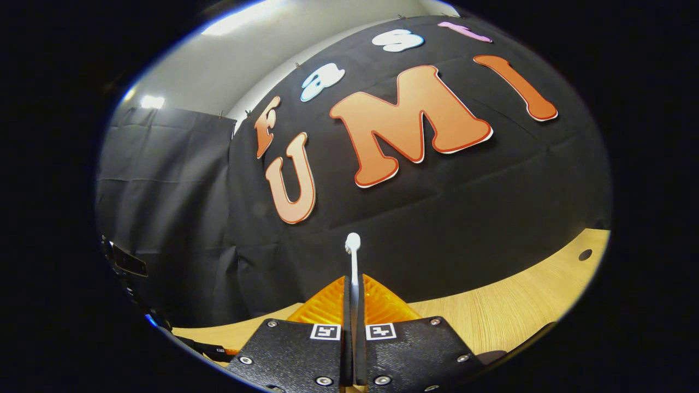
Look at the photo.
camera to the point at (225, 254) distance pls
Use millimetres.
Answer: Roughly 739 mm.
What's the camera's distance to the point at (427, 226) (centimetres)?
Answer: That's 35.2 cm.
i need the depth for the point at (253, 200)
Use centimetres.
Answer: The camera is 76.9 cm from the point at (253, 200).
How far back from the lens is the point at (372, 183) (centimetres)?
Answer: 42.4 cm.
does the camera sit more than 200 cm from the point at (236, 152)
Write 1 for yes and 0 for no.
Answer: 0
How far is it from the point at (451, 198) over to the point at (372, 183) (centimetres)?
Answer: Roughly 19.2 cm.
